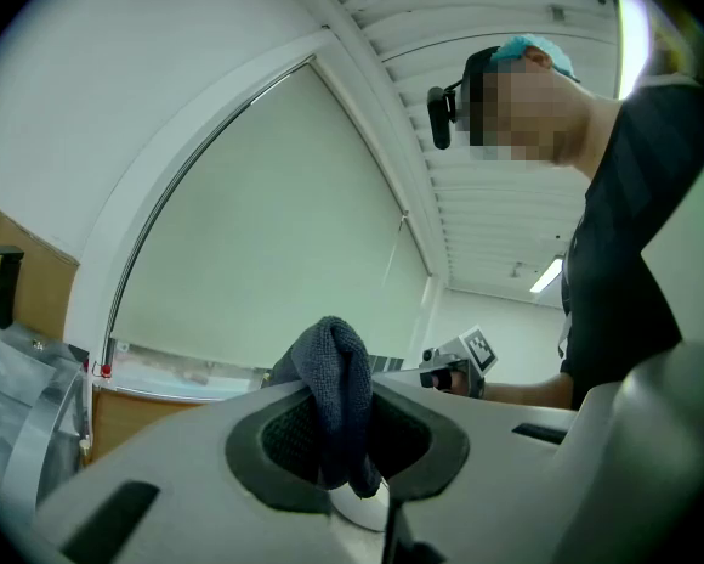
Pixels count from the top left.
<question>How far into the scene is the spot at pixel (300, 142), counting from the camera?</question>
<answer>0.90 m.</answer>
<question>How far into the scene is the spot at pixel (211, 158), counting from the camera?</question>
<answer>0.57 m.</answer>
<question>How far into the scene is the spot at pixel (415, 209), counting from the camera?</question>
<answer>2.04 m.</answer>
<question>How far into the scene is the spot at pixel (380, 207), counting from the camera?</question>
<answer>1.67 m.</answer>
